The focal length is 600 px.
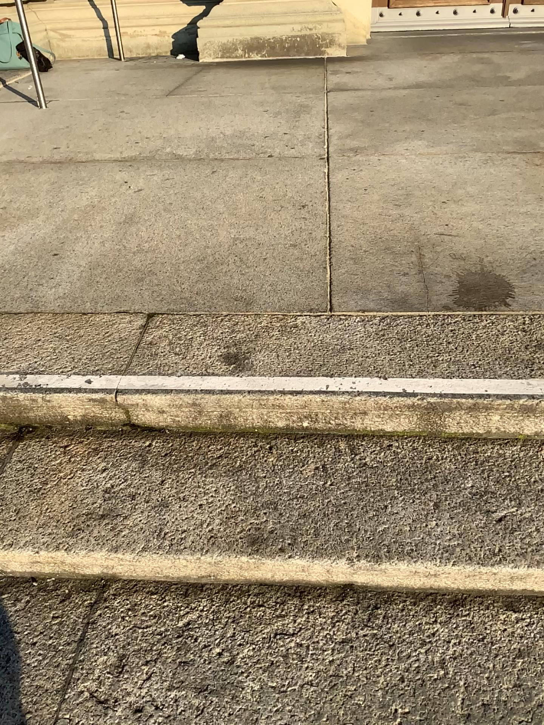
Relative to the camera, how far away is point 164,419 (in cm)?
137

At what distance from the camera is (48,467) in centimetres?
132

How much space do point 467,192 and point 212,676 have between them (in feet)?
6.07

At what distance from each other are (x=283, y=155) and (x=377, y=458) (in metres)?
1.80

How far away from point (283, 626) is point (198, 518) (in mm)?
259

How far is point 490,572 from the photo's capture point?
1.09 m

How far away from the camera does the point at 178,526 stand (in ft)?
3.87

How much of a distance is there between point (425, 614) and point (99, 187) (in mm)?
2021

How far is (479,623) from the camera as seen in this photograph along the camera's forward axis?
113cm

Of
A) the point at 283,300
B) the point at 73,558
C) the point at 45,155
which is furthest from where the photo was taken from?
the point at 45,155

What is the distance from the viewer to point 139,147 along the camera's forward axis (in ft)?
9.57

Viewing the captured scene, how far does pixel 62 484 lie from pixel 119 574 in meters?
0.23

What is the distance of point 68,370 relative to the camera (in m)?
1.37

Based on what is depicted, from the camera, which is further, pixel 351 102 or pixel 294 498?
pixel 351 102

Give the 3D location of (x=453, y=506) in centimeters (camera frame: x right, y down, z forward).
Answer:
(36, 30, 119)

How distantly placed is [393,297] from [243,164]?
130 centimetres

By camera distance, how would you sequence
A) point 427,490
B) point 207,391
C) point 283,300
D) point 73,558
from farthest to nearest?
point 283,300 > point 207,391 > point 427,490 > point 73,558

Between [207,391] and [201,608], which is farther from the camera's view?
[207,391]

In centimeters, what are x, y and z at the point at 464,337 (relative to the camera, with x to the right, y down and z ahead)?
(46, -4, 143)

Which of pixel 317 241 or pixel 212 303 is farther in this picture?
pixel 317 241

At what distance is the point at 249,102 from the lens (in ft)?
12.3

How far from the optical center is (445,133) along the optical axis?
9.61ft

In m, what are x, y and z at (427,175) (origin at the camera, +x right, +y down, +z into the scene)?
(0.63, -0.72, 2.40)
